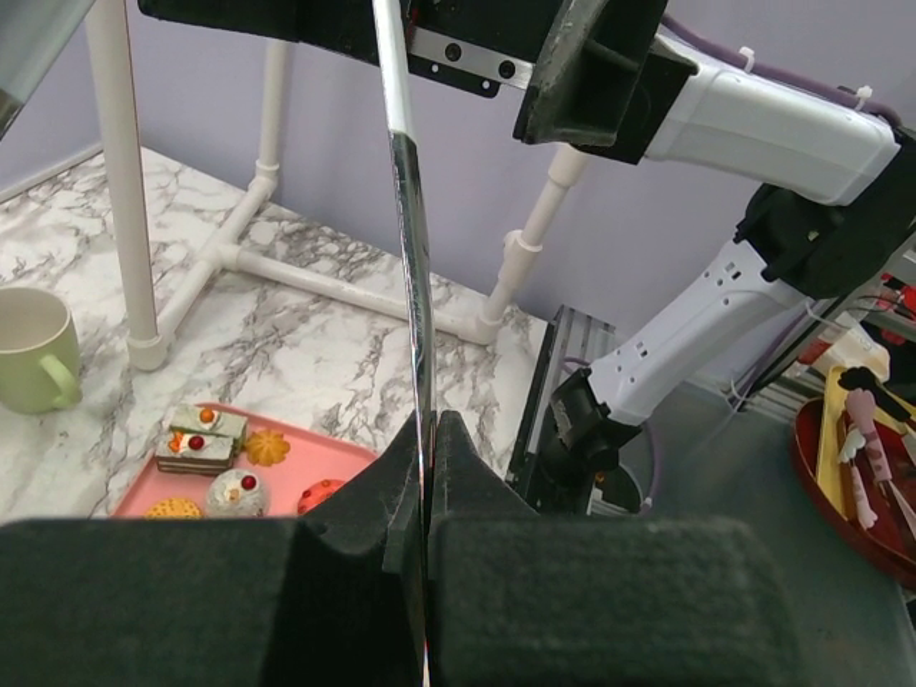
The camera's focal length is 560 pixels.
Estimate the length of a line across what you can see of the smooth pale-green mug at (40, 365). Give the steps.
True span ≈ 11.5 cm
Edge pixels: (40, 289), (40, 412)
Span in the image = 412 − 289 = 123 px
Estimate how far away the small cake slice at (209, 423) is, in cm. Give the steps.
True span ≈ 6.9 cm
Edge pixels: (175, 412), (244, 435)
Span in the image = √((244 − 175)² + (435 − 412)²) = 73 px
Distance from the camera = focal length × true span ÷ span in the image = 560 × 6.9 ÷ 73 = 52.9 cm
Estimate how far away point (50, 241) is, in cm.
67.8
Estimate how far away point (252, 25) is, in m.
0.167
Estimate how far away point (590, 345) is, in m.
0.844
